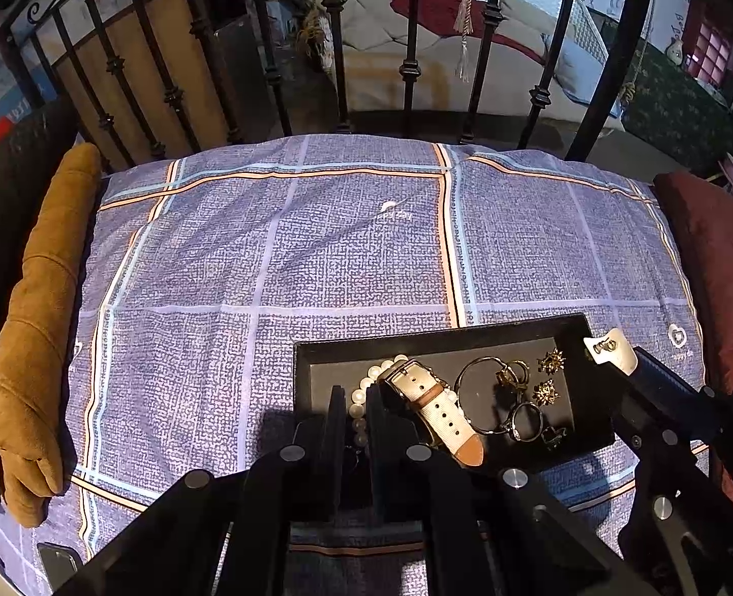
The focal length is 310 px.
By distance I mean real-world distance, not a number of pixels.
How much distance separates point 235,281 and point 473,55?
3.585 feet

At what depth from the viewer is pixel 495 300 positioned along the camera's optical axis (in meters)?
0.23

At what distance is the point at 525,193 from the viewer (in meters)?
0.28

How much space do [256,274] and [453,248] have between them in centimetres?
16.1

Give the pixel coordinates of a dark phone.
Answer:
[58, 555]

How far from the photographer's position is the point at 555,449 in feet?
0.57

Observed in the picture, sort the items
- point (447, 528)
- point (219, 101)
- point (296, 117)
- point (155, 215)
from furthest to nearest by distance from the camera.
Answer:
1. point (296, 117)
2. point (219, 101)
3. point (155, 215)
4. point (447, 528)

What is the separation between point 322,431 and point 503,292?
7.68 inches

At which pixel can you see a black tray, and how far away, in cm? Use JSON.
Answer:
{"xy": [438, 337], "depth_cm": 18.2}

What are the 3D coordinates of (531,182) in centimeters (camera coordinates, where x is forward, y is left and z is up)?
(28.5, -17.7, 12.5)

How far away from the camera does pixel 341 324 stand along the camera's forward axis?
22.0cm

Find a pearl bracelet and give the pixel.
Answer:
(357, 413)

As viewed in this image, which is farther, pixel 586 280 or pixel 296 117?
pixel 296 117

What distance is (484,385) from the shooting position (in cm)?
19.9

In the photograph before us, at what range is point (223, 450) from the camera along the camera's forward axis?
0.17 metres

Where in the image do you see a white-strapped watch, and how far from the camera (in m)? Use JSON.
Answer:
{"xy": [438, 407], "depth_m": 0.139}

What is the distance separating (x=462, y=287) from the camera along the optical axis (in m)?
0.23

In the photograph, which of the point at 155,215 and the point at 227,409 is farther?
the point at 155,215

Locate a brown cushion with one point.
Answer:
(37, 300)

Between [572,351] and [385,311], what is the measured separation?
0.478 feet

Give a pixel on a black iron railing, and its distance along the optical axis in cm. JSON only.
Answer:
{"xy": [407, 71], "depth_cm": 39.4}

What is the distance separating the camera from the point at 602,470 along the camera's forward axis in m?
0.16

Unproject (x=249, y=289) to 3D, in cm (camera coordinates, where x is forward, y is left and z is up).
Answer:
(23.0, 9.1, 0.7)
